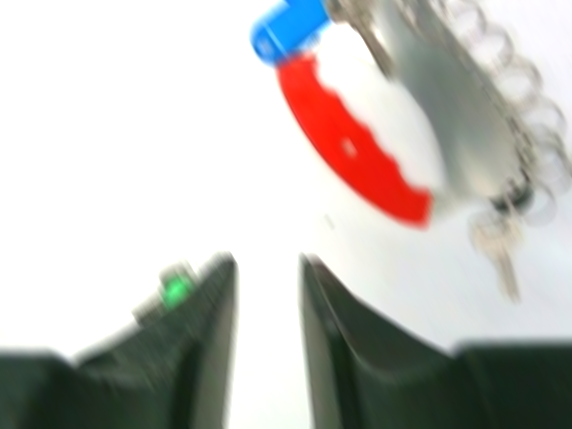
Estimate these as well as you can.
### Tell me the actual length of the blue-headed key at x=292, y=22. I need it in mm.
41 millimeters

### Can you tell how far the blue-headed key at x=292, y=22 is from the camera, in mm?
240 millimeters

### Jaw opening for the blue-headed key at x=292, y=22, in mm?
23 millimeters

